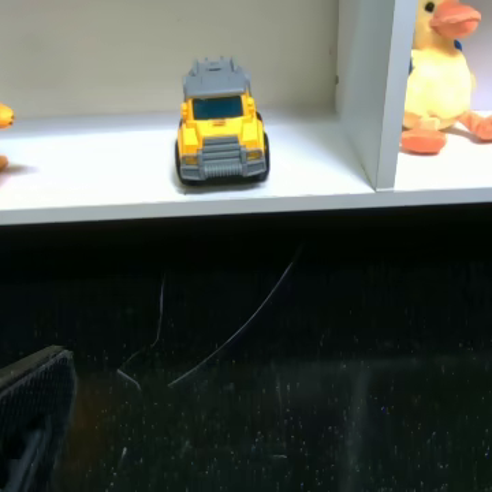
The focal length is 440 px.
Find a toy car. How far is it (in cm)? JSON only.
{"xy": [223, 149], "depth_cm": 27.5}
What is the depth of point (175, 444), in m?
0.25
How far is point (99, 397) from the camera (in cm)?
27.9
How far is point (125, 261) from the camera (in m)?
0.40
